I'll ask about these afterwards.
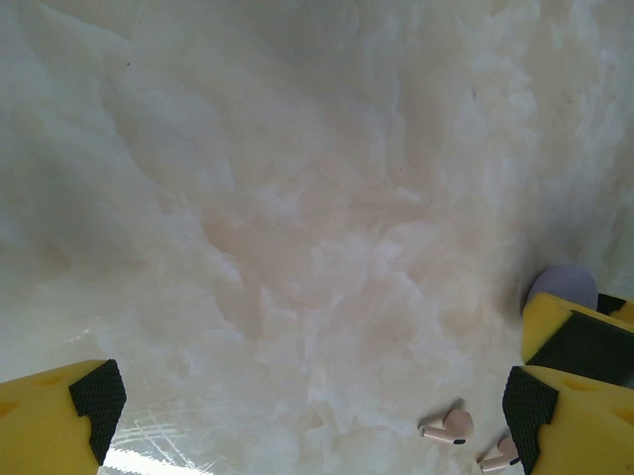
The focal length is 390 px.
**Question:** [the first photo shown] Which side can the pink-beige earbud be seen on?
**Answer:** right

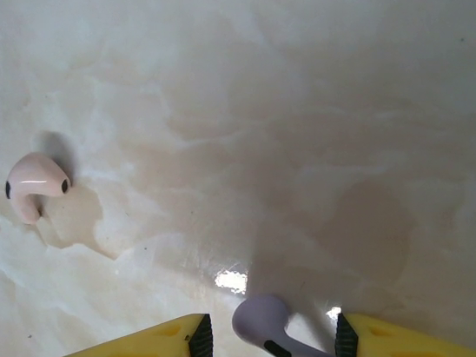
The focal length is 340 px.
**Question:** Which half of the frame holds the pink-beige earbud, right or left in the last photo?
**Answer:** left

